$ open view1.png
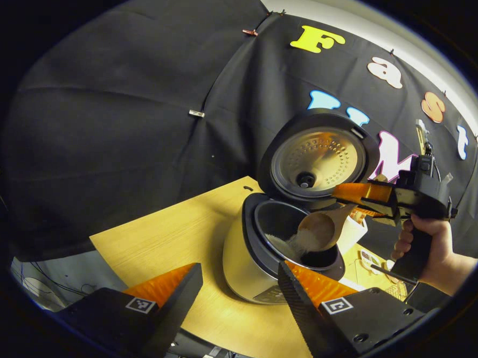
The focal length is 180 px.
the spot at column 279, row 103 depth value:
32 in
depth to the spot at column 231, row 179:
38 in
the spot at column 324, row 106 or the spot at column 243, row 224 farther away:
the spot at column 324, row 106
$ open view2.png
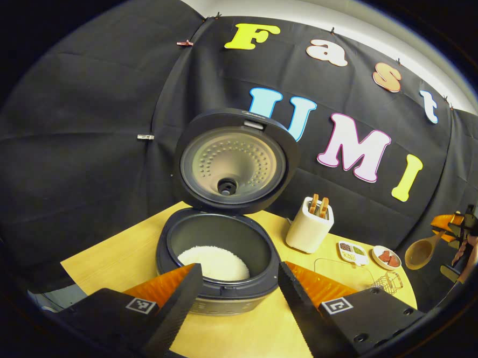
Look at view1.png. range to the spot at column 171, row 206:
18 in
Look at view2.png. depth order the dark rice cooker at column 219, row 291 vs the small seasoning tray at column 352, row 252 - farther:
the small seasoning tray
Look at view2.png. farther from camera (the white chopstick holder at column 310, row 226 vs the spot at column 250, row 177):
the white chopstick holder at column 310, row 226
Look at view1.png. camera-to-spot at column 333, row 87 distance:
27 in
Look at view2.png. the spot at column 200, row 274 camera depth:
5 in
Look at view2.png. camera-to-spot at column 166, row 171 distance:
36 in
